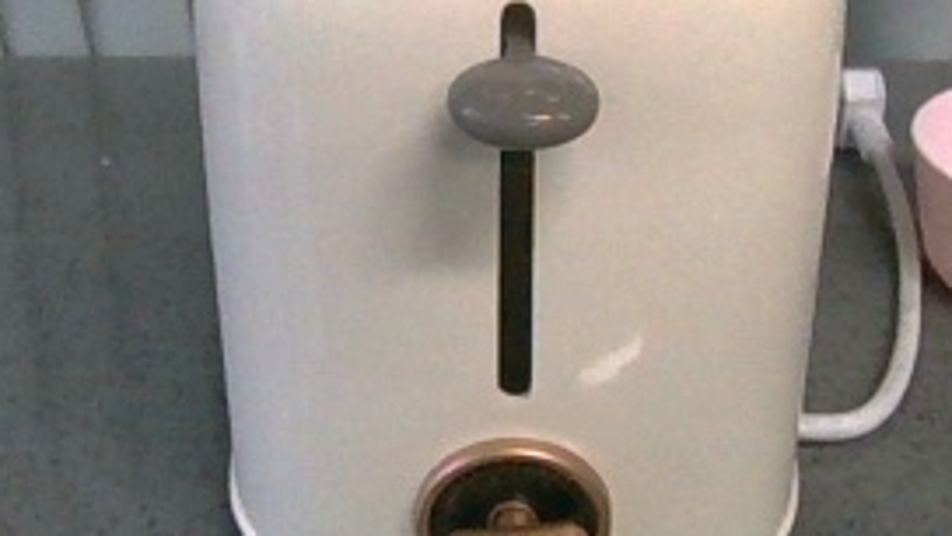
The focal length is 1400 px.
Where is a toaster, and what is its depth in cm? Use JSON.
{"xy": [526, 78], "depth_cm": 21.9}
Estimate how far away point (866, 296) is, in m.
0.432
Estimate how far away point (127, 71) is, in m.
0.603
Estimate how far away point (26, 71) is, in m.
0.604
